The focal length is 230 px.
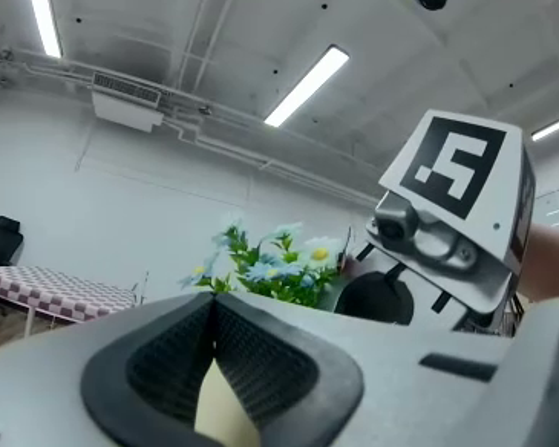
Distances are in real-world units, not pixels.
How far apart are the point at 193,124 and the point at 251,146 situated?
1.166 metres

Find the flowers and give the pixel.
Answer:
(270, 267)

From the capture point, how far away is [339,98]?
3348 mm

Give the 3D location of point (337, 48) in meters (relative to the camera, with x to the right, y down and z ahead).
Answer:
(0.564, -1.404, 1.619)

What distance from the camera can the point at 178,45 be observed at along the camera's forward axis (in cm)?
208.5

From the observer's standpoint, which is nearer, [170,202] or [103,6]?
[103,6]

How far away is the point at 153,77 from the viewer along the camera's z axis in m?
2.541

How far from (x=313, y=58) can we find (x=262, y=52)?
0.673 metres

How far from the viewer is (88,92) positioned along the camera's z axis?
7.844ft

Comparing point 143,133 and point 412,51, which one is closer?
point 412,51

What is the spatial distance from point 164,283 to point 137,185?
57.63 inches

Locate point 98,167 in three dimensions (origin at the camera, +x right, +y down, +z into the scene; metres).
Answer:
(-2.520, -0.730, 2.527)

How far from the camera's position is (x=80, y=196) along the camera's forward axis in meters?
2.363

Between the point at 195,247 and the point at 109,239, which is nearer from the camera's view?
the point at 109,239

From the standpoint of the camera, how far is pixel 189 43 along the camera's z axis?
194.0cm

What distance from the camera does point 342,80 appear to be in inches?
117.31

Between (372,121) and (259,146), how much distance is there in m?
2.073

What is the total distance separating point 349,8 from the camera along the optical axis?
6.260ft
